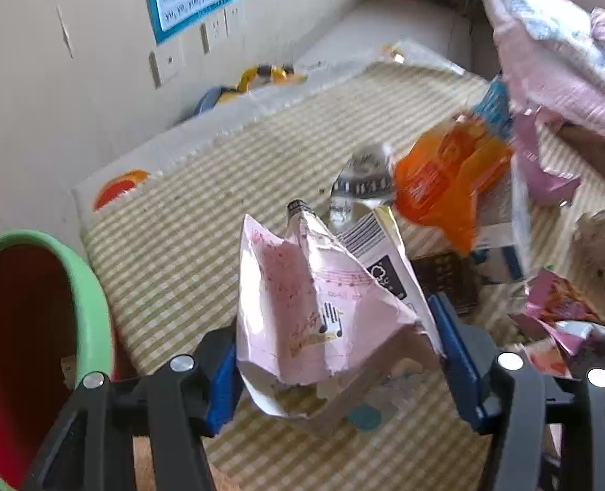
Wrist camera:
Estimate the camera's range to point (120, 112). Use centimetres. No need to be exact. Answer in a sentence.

The camera depth at point (120, 112) is 55 cm.

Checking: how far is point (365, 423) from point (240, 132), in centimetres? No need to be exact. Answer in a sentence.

In the real scene, point (365, 423) and point (240, 132) are separated by 29 cm, point to point.

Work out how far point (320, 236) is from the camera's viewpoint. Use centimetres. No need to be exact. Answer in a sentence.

The distance from the camera to point (320, 236) is 11 cm.

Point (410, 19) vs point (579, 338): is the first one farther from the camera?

Yes

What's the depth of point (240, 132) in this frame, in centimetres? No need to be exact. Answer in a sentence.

The distance between the lens and point (240, 132) is 32 cm.

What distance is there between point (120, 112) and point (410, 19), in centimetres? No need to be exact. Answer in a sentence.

Between point (120, 112) and point (410, 19), the distance is 178 cm.

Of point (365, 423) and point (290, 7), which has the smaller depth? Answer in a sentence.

Comparing point (365, 423) with point (290, 7), the nearer to the camera is point (365, 423).

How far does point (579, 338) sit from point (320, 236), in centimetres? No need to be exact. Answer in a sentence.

The Euclidean distance from point (320, 236) to point (579, 338) measures 15 cm.

